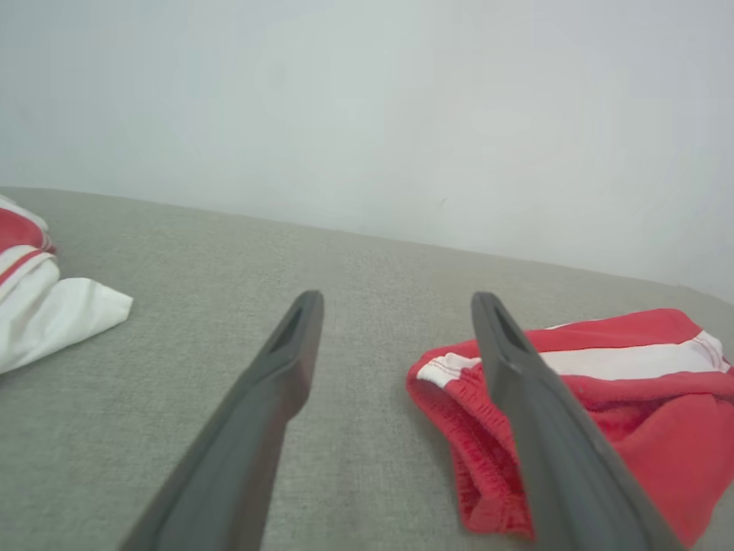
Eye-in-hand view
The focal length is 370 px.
- depth gap point <702, 30> vs point <560, 481>: 46.2 cm
- depth of point <683, 210>: 66.9 cm
- point <589, 283> camera depth: 45.6 cm
- farther target (point <278, 305>, point <17, 418>): point <278, 305>
- camera range to point <99, 467>: 16.3 cm
- real distance point <702, 30> to point <99, 467>: 85.0 cm
